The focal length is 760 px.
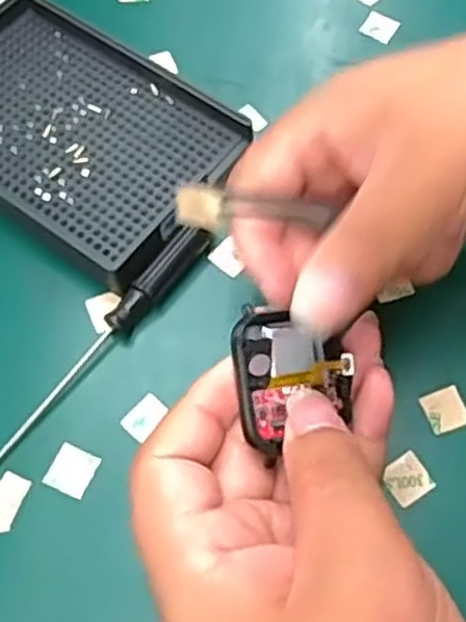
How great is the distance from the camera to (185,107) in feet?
1.097

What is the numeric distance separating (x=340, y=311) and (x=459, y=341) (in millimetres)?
99

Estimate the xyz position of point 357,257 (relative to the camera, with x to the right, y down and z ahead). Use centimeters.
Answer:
(3.7, -1.6, 22.3)

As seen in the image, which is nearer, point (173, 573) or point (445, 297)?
point (173, 573)

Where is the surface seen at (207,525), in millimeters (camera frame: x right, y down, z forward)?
(-6, 57, 211)

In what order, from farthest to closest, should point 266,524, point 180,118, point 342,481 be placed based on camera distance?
point 180,118 > point 266,524 > point 342,481

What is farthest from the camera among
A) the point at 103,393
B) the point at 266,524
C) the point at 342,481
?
the point at 103,393

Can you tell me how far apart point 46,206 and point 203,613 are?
7.07 inches

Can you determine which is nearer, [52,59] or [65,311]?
[65,311]

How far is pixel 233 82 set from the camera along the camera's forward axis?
358 mm

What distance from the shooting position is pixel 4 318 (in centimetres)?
31.1

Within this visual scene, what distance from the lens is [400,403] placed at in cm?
29.0

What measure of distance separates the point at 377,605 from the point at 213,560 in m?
0.044

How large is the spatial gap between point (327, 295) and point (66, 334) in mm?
129

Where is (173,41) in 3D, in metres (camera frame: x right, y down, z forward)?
(-0.030, -0.134, 0.370)

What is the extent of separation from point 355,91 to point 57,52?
166 millimetres

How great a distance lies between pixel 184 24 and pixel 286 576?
0.899 feet

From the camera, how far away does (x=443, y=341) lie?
298mm

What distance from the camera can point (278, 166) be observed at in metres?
0.254

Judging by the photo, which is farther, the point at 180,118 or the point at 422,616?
the point at 180,118

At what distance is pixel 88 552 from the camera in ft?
0.904

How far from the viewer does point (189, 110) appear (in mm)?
333

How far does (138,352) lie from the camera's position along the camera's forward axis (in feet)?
0.998
